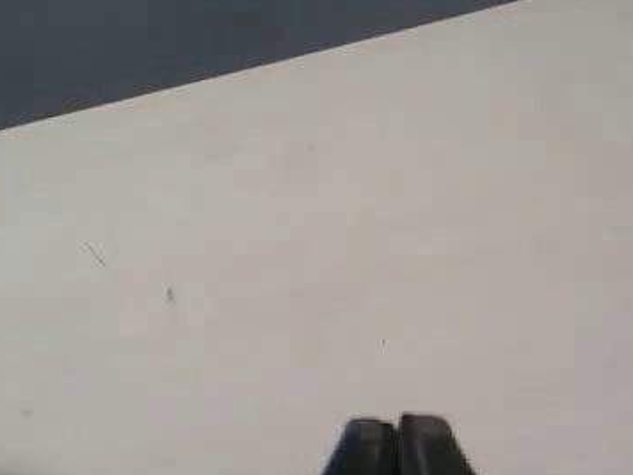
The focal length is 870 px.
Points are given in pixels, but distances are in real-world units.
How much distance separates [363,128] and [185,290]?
0.137 metres

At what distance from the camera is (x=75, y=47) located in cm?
83.1

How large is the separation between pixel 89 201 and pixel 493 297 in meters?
0.240

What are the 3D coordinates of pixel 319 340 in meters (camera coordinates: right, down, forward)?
(0.001, 0.048, 0.406)

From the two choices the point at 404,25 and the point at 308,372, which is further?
the point at 404,25

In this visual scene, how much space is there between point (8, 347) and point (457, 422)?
22.8 cm

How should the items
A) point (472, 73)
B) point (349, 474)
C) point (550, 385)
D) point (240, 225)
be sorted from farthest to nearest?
1. point (472, 73)
2. point (240, 225)
3. point (550, 385)
4. point (349, 474)

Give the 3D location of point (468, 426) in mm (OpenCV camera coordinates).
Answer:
(63, 78, 358)

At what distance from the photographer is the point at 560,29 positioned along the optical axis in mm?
518

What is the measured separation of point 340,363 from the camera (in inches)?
15.52

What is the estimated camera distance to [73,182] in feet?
1.716

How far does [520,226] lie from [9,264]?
271 mm

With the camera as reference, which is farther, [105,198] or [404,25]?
[404,25]

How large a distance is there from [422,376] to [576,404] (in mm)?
67

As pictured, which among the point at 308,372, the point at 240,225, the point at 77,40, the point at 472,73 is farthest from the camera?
the point at 77,40

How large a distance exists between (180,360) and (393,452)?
325 mm

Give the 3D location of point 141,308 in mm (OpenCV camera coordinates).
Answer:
(-86, 35, 445)

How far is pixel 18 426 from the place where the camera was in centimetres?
41.4

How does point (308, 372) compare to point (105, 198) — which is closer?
point (308, 372)

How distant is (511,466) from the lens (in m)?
0.342

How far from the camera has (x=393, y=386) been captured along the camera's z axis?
0.380 meters

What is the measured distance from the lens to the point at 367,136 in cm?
49.3

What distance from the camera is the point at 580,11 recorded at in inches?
20.70
